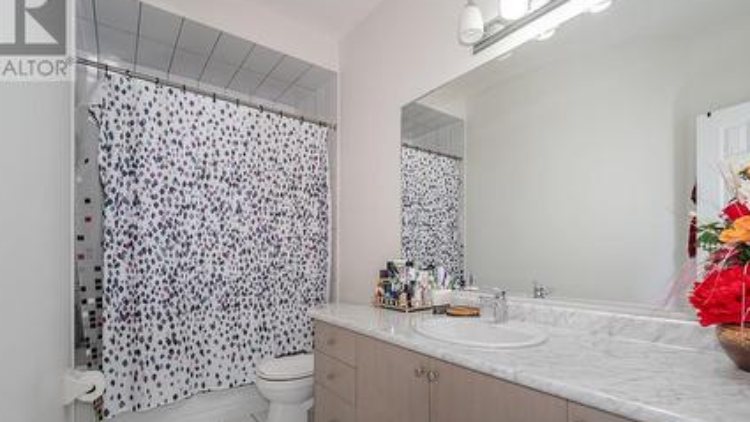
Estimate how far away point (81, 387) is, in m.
1.543
